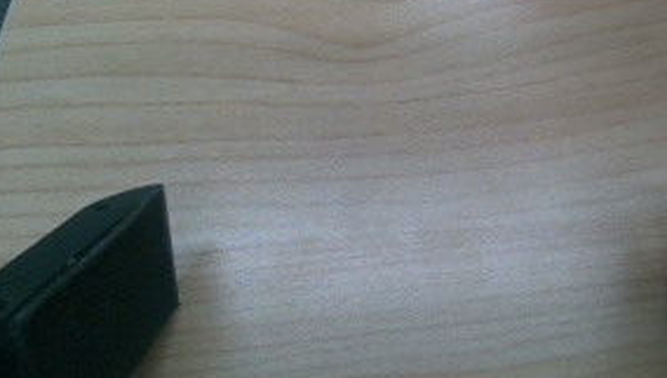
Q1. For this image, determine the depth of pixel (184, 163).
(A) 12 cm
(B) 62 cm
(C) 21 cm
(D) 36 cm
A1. A

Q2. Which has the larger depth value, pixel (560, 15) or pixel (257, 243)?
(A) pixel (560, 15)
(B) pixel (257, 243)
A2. A

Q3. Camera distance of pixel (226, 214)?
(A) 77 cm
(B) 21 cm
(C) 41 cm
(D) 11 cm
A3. D

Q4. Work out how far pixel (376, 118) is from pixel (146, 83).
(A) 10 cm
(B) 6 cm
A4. B

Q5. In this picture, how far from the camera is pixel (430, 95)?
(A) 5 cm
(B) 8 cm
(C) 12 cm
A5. C

